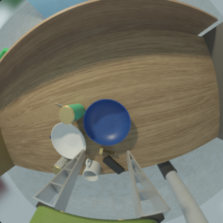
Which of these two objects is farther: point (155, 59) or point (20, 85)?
point (20, 85)

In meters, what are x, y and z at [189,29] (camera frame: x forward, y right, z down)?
(0.336, 0.495, -0.531)

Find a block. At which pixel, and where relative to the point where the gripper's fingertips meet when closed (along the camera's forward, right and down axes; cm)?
(113,165), offset (30.2, 1.6, 19.9)

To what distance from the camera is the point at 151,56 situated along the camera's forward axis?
14.98 inches

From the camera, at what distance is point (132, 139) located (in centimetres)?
43.5

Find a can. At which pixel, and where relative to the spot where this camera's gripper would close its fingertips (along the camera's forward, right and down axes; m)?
(71,113), offset (0.178, -0.125, -0.056)

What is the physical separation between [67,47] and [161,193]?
2494 mm

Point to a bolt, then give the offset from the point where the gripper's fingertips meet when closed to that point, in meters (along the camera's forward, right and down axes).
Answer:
[107, 151], offset (0.292, -0.010, 0.121)

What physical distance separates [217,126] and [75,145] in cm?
89.7

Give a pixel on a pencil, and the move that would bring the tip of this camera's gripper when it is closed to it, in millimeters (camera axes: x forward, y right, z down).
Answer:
[59,104], offset (297, -242, -94)

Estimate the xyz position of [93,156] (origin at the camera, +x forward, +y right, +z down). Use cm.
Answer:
(46.1, -9.5, 22.8)

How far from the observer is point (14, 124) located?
19.34 inches

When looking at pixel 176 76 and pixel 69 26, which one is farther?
pixel 176 76

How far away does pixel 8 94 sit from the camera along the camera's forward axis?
466 mm

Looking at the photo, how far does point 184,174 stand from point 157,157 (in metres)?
1.675

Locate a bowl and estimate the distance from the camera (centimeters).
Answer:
(107, 122), 42.9 centimeters

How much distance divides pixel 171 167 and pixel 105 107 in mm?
514

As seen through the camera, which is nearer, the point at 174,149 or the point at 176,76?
the point at 176,76

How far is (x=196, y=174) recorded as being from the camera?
4.063 feet

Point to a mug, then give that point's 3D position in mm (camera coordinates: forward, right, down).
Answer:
[92,167], at (404, -91, 260)

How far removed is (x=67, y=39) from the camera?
0.389 metres

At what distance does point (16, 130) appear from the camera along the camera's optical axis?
0.494 metres

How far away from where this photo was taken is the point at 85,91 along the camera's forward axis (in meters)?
0.423
